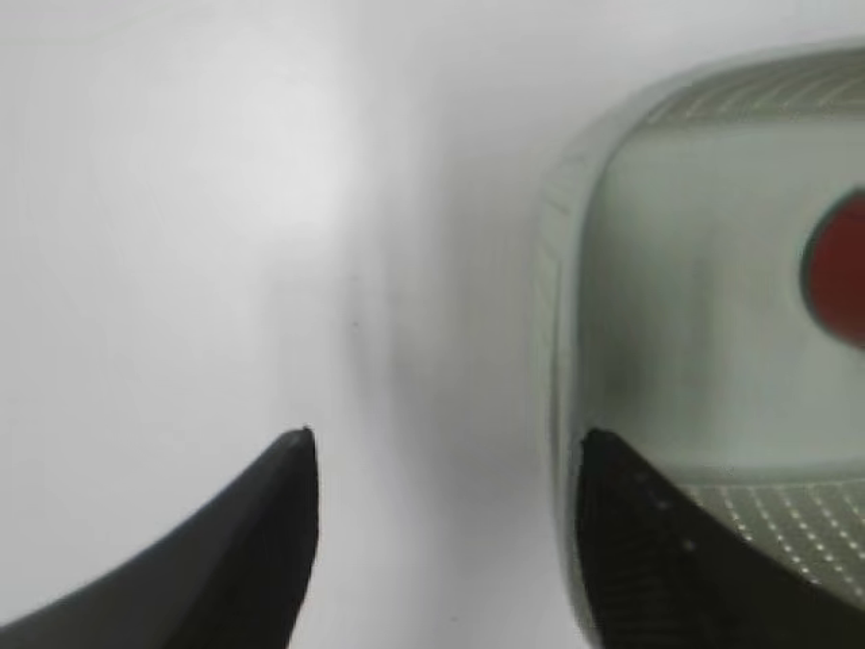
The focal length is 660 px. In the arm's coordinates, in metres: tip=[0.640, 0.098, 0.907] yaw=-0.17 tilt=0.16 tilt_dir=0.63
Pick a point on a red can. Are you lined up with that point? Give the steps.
Red can: at (841, 272)
Going straight down, the gripper lands at: (404, 312)
Gap right in the picture ≈ 0.143 m
Gap up in the picture ≈ 0.019 m
Picture right, in the arm's axes = (cos(yaw), sin(yaw)) = (cos(-0.17), sin(-0.17)) = (0.986, -0.169)
Picture up, in the arm's axes = (-sin(yaw), cos(yaw)) = (0.169, 0.986)
Move = gap right · picture right + gap up · picture up = 0.143 · (0.986, -0.169) + 0.019 · (0.169, 0.986) = (0.144, -0.005) m
Goal = tip + move = (0.640, 0.098) + (0.144, -0.005) = (0.784, 0.093) m
Length of the move = √(0.144² + (-0.005)²) = 0.144 m
Lined up (within 0.02 m)? 0.144 ≥ 0.02, so no
